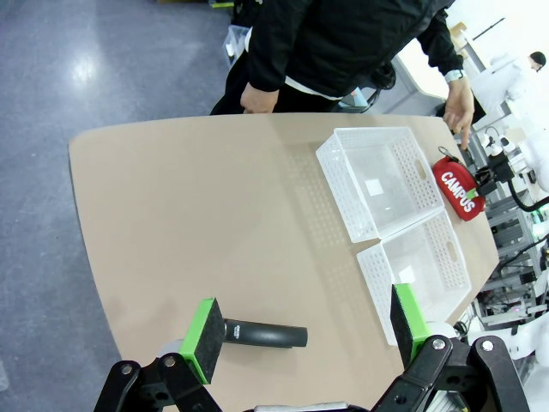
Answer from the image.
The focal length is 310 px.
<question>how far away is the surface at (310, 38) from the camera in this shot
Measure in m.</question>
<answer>0.59 meters.</answer>
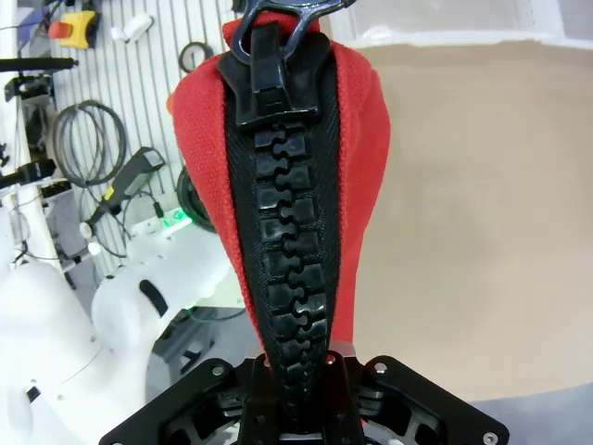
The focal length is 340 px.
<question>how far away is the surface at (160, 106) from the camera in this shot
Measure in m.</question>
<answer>0.55 meters.</answer>
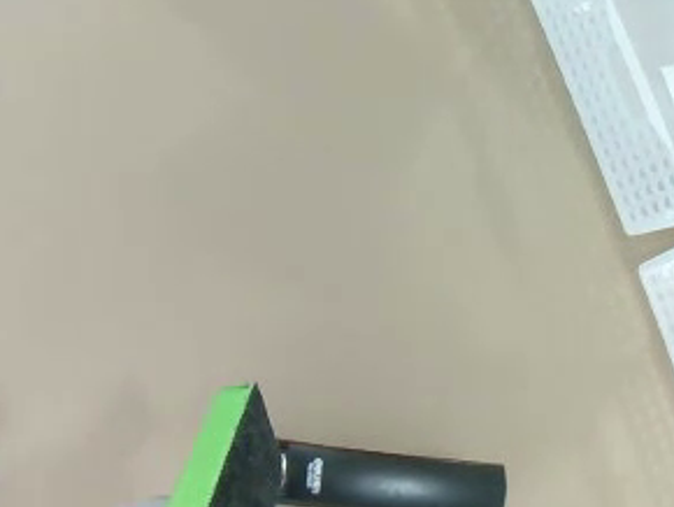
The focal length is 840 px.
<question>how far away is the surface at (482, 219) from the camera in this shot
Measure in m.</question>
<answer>0.51 meters.</answer>
